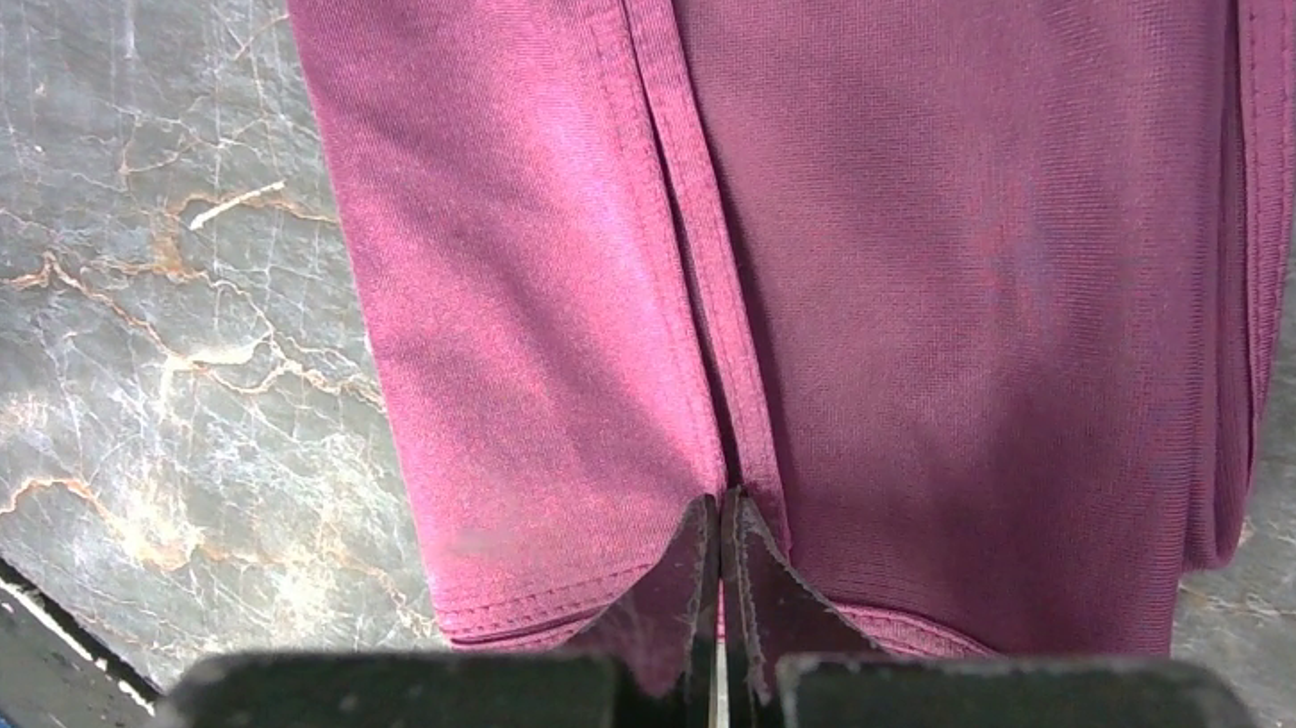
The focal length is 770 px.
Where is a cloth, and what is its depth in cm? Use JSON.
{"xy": [832, 250], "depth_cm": 14.0}
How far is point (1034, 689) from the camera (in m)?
0.033
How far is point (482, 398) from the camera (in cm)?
16.9
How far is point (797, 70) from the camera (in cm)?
13.3
